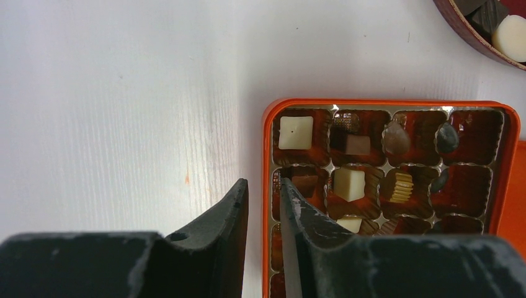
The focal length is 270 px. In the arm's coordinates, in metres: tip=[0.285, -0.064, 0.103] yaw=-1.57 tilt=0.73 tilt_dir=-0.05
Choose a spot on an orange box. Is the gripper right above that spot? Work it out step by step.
Orange box: pixel (508, 223)
Going straight down, the gripper lands at: (260, 155)
Offset right in the image: about 0.243 m
Offset up in the image: about -0.072 m
Image right, in the arm's axes = (cos(yaw), sin(yaw)) = (cos(-1.57), sin(-1.57)) = (0.001, -1.000)
Image up, in the arm's axes = (-sin(yaw), cos(yaw)) = (1.000, 0.001)
Move = offset right * image right + offset up * image up = 0.243 * (0.001, -1.000) + (-0.072) * (1.000, 0.001) = (-0.072, -0.243) m
New position = tip + move = (0.285, -0.064) + (-0.072, -0.243) = (0.213, -0.307) m
Distance to move = sqrt((-0.072)^2 + (-0.243)^2) = 0.253 m
Lined up (within 0.02 m)? 0.253 >= 0.02, so no
